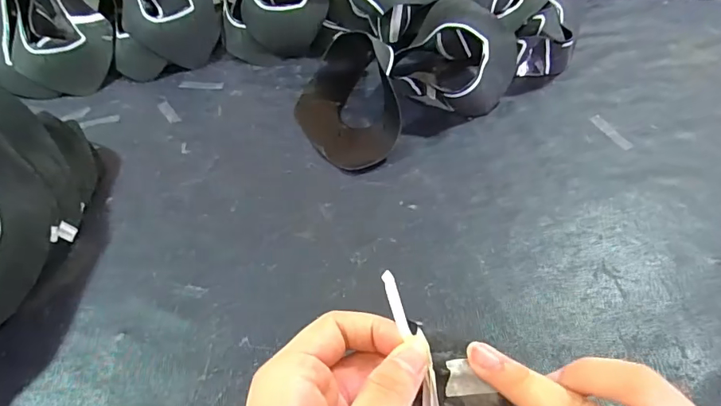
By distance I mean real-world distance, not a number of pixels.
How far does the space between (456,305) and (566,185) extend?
21.1cm

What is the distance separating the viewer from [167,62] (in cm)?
75.4

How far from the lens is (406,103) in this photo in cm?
66.8

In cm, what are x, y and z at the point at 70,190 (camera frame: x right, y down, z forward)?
(-32.0, -1.4, 51.1)

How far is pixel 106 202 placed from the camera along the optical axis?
53.8cm

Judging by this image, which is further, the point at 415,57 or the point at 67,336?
the point at 415,57

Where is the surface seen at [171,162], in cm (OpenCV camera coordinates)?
(-24.0, -5.2, 58.7)

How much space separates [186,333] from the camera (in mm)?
410

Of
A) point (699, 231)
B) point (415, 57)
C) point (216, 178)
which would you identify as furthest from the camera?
point (415, 57)

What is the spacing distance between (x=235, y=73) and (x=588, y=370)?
71.0cm

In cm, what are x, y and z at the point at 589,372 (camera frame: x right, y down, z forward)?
(8.4, 6.2, 16.9)

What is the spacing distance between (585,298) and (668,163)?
247mm

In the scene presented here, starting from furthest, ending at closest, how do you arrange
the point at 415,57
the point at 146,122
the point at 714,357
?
the point at 415,57 → the point at 146,122 → the point at 714,357

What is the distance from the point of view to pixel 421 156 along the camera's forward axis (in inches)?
22.59

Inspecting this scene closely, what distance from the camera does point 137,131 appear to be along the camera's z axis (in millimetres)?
639

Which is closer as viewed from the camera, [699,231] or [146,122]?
[699,231]

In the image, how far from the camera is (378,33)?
0.79m

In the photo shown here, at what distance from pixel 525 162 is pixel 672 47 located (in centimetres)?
40.8

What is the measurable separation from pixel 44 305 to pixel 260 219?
21.7 cm

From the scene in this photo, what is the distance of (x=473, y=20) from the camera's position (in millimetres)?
662

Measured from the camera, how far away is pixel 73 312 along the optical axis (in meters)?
0.43

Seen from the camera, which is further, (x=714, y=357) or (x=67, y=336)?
(x=67, y=336)

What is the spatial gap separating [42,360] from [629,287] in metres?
0.52
